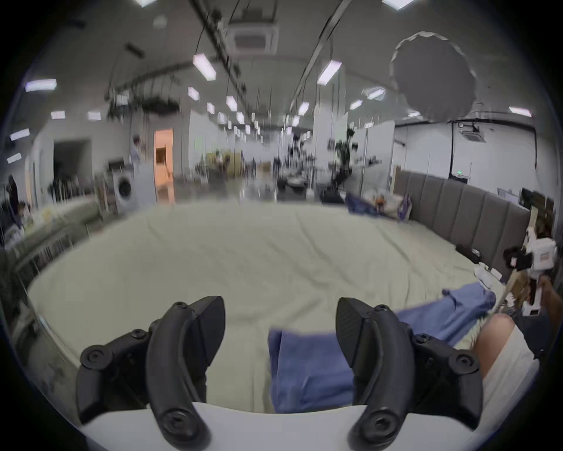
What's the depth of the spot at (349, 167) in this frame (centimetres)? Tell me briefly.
The spot at (349, 167) lies at roughly 254 cm from the camera.
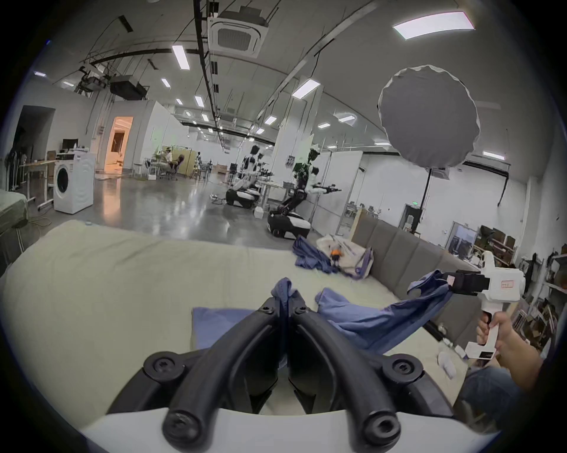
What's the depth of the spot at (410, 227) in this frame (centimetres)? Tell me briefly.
The spot at (410, 227) lies at roughly 646 cm from the camera.
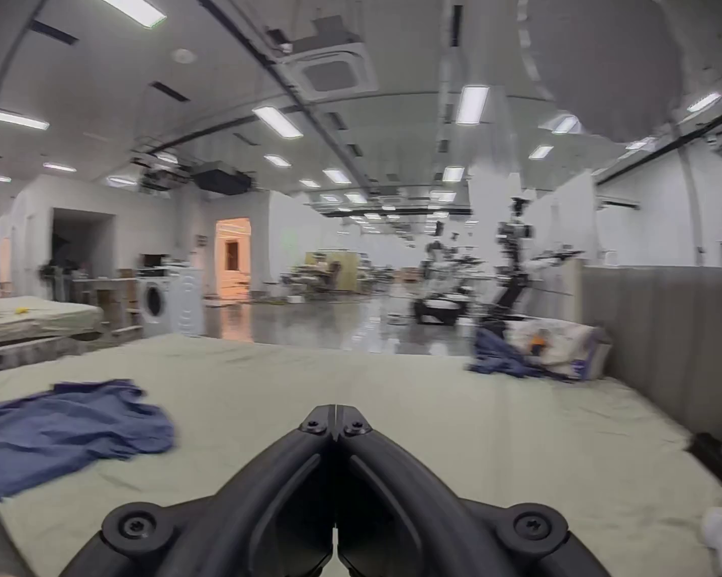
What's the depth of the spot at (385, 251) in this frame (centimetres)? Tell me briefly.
The spot at (385, 251) lies at roughly 790 cm from the camera.
